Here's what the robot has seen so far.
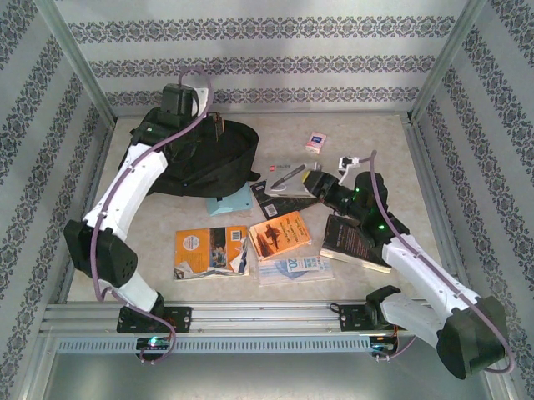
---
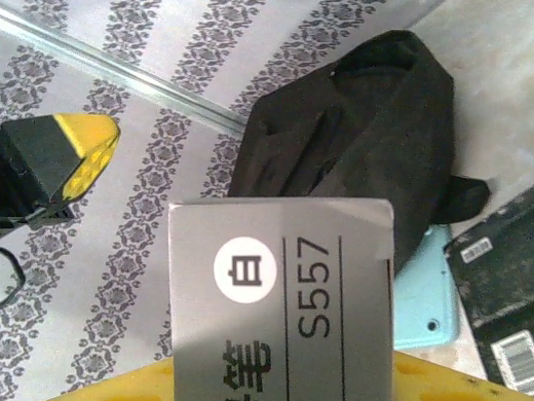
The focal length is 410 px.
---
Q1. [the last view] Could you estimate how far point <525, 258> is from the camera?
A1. Roughly 27.2 centimetres.

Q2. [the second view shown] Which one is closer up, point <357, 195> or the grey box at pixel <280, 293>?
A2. The grey box at pixel <280, 293>.

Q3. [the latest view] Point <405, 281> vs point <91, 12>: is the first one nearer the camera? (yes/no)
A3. Yes.

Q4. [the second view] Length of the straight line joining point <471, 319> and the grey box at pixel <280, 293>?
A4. Roughly 28.7 centimetres.

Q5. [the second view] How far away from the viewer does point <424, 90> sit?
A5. Roughly 34.1 centimetres.

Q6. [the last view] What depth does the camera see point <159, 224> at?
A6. Roughly 81.9 centimetres.

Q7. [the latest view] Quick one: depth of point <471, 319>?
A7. Roughly 29.5 centimetres.

